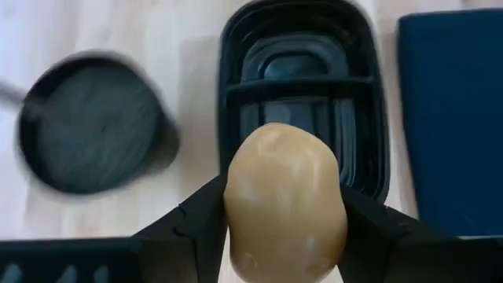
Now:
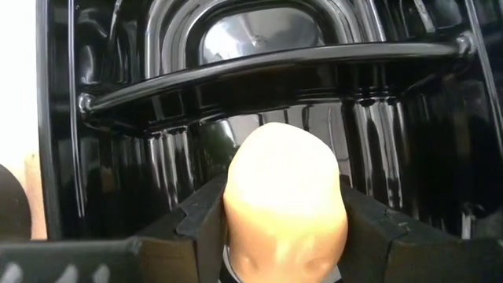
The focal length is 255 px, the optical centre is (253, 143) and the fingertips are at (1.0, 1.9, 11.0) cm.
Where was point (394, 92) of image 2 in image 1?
[352, 95]
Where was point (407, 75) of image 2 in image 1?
[354, 87]
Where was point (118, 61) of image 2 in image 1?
[235, 72]
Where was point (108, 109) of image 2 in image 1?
[230, 91]
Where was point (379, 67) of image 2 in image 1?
[345, 84]
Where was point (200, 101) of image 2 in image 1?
[263, 93]
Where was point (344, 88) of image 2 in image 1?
[329, 90]
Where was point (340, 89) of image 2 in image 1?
[327, 91]
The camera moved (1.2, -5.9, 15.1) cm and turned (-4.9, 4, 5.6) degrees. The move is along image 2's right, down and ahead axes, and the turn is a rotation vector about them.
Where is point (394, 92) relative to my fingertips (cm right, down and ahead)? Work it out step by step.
Match in image 1: (352, 95)
Lens distortion: small
Without the rotation = (352, 95) rotated by (4.9, -4, -5.6) degrees = (328, 65)
Disparity in x = 328 - 394 = -66 px
Pixels from centre = 328 - 253 = 75 px
Depth = (focal length * move right - pixels from centre * move ahead) / disparity = (255 * 1.2 - 75 * 15.1) / (-66) = (306 - 1132.5) / (-66) = -826.5 / (-66) = 12.5 cm
Right of the camera = (x - centre x) * depth / focal length = (394 - 253) * 12.5 / 255 = 6.9 cm
Down from the camera = (y - centre y) * depth / focal length = (92 - 143) * 12.5 / 255 = -2.5 cm
Offset = (right, down, depth) - fingertips = (6.9, -2.5, 12.5) - (1.0, 1.9, 11.0) = (5.9, -4.4, 1.5) cm
Between the fingers? no
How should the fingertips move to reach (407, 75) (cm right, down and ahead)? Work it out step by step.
Match in image 1: (354, 87)
Lens distortion: small
Without the rotation = (354, 87) rotated by (4.9, -4, -5.6) degrees = (329, 57)
Disparity in x = 329 - 407 = -78 px
Pixels from centre = 329 - 253 = 76 px
Depth = (focal length * move right - pixels from centre * move ahead) / disparity = (255 * 1.2 - 76 * 15.1) / (-78) = (306 - 1147.6) / (-78) = -841.6 / (-78) = 10.8 cm
Right of the camera = (x - centre x) * depth / focal length = (407 - 253) * 10.8 / 255 = 6.5 cm
Down from the camera = (y - centre y) * depth / focal length = (75 - 143) * 10.8 / 255 = -2.9 cm
Offset = (right, down, depth) - fingertips = (6.5, -2.9, 10.8) - (1.0, 1.9, 11.0) = (5.5, -4.8, -0.2) cm
Between the fingers? no
